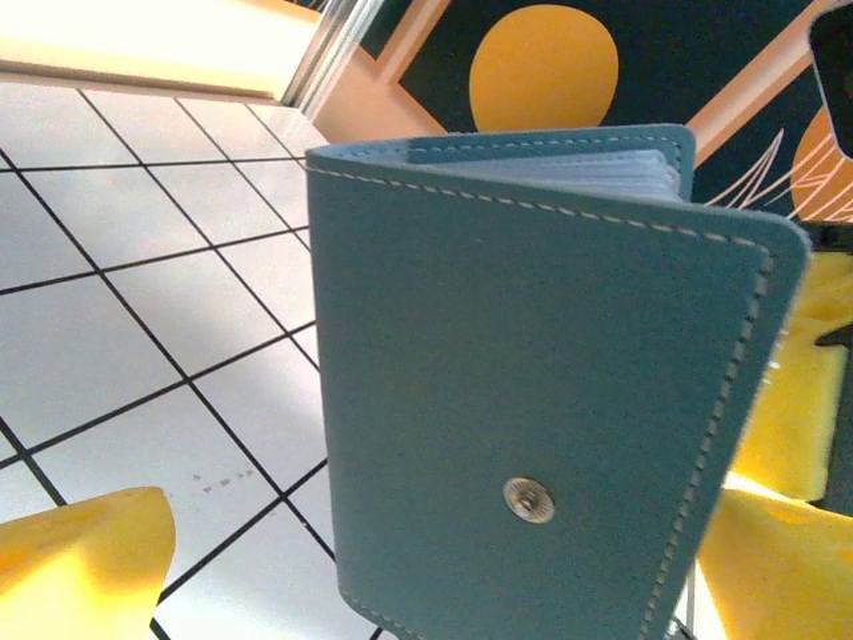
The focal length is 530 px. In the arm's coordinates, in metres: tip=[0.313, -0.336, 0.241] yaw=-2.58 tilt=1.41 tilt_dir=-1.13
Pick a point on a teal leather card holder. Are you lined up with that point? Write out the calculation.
Teal leather card holder: at (547, 350)
Going straight down, the gripper lands at: (431, 515)
Error right in the image ≈ -0.006 m (measured in the arm's xy plane; from this camera angle, the point appears right of the landing spot)
Error up in the image ≈ 0.007 m
Image right, in the arm's axes = (cos(yaw), sin(yaw)) = (cos(-2.58), sin(-2.58)) = (-0.846, -0.533)
Image up, in the arm's axes = (-sin(yaw), cos(yaw)) = (0.533, -0.846)
Move = error right * image right + error up * image up = -0.006 * (-0.846, -0.533) + 0.007 * (0.533, -0.846) = (0.009, -0.003) m
Target = tip + move = (0.313, -0.336) + (0.009, -0.003) = (0.322, -0.339) m
Distance to move = sqrt(0.009^2 + (-0.003)^2) = 0.009 m
Lined up (within 0.02 m)? 0.009 < 0.02, so yes
